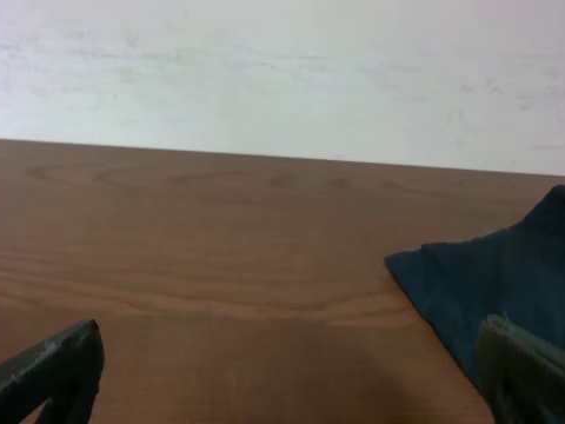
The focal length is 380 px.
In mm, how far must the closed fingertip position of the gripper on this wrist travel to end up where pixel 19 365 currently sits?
55

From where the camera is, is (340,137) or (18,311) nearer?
(18,311)

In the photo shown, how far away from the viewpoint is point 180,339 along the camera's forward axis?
0.30 meters

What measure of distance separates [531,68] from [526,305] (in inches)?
14.64

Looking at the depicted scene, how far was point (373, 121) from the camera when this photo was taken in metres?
0.58

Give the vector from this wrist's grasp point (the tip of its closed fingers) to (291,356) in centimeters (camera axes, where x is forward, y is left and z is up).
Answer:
(19.6, -0.6, -7.5)

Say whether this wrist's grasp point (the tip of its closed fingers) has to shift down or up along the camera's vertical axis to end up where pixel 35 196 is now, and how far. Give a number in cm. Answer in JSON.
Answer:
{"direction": "up", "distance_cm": 5.4}

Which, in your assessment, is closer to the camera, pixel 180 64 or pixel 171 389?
pixel 171 389

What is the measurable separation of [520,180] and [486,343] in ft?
1.97

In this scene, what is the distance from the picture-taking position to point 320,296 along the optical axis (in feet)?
1.14

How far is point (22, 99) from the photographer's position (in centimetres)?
57.7

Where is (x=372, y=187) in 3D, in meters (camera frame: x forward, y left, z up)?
(0.539, -0.128, 0.034)

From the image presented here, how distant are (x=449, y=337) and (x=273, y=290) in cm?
15.3

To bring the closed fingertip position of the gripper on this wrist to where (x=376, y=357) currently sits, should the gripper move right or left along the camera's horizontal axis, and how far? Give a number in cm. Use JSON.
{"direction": "right", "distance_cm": 7.2}

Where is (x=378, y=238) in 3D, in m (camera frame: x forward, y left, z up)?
(0.433, -0.109, -0.030)

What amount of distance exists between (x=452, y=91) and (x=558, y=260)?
28.9 cm

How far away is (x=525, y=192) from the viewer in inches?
21.97

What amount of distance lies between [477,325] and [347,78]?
1.227 ft

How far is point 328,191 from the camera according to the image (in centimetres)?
52.0

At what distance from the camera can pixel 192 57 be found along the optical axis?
21.03 inches

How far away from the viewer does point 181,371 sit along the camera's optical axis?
0.898ft

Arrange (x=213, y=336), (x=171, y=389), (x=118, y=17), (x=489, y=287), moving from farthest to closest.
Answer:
(x=118, y=17) > (x=489, y=287) > (x=213, y=336) > (x=171, y=389)

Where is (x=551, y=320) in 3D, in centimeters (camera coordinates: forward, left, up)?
(32.1, -23.0, -9.3)

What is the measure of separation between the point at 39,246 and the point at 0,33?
35.2 cm

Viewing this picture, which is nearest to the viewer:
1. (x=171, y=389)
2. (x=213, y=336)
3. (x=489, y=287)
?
(x=171, y=389)

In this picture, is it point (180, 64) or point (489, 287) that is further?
point (180, 64)

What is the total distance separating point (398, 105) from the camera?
56.5 cm
